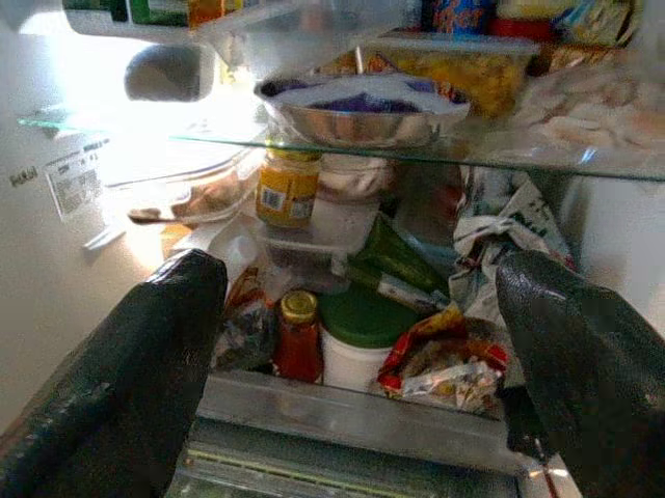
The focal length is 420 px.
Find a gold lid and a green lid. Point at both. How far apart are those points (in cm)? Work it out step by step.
Gold lid: pixel (298, 303), depth: about 41.3 cm
Green lid: pixel (358, 316), depth: about 41.5 cm
Difference in the image plane: about 6.1 cm
Depth difference = 41.5 - 41.3 = 0.2 cm
Total distance = sqrt(difference in the image plane^2 + depth difference^2) = sqrt(6.1^2 + 0.2^2) = 6.1 cm
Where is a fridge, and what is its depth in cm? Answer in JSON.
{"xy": [271, 436], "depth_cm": 49.2}
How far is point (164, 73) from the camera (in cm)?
35.0
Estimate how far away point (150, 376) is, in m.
0.062
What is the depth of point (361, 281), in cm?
40.1
